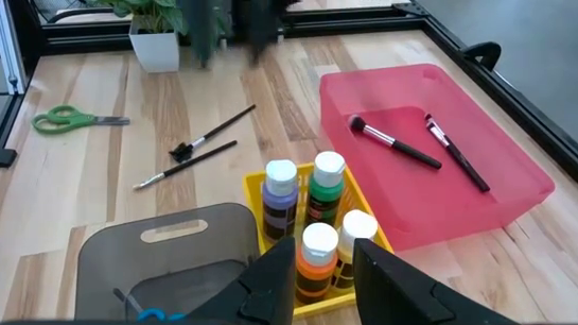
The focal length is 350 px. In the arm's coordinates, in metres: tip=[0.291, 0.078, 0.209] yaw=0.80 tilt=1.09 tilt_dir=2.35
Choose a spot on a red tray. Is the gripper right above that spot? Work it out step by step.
Red tray: at (506, 176)
Spot straight below the gripper: below the image
Gap right in the image ≈ 0.254 m
Gap up in the image ≈ 0.229 m
Image right, in the arm's axes = (cos(yaw), sin(yaw)) = (cos(0.80), sin(0.80)) = (0.697, 0.717)
Image up, in the arm's axes = (-sin(yaw), cos(yaw)) = (-0.717, 0.697)
Move = gap right × image right + gap up × image up = 0.254 × (0.697, 0.717) + 0.229 × (-0.717, 0.697) = (0.013, 0.342) m
Goal = tip + move = (0.291, 0.078) + (0.013, 0.342) = (0.304, 0.420) m
Distance to move = √(0.013² + 0.342²) = 0.342 m
Lined up (within 0.02 m)? 0.342 ≥ 0.02, so no
